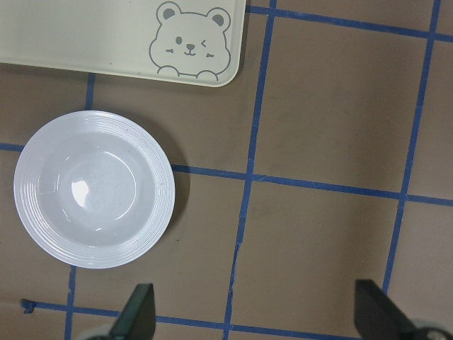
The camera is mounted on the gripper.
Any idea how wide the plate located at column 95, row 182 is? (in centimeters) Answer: 22.2
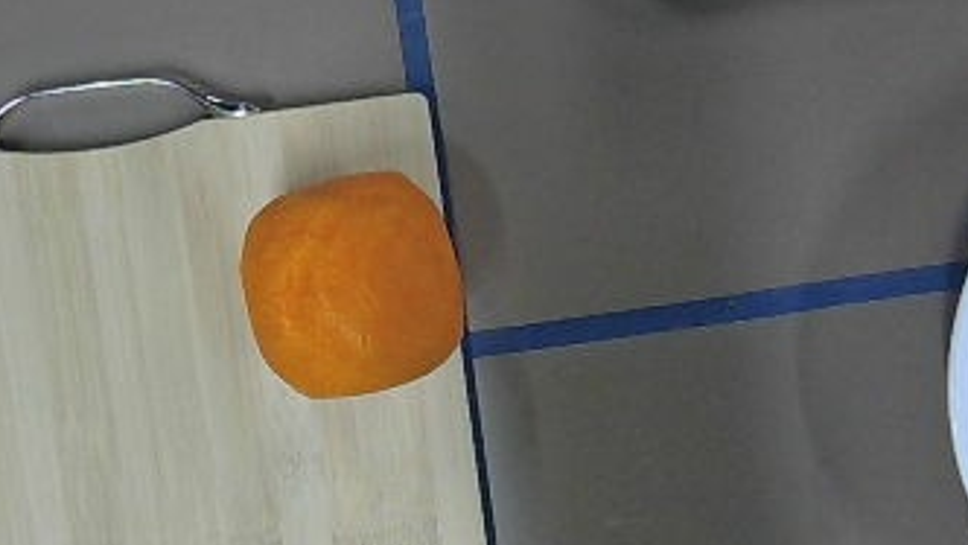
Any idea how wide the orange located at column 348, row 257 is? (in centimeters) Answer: 6.6
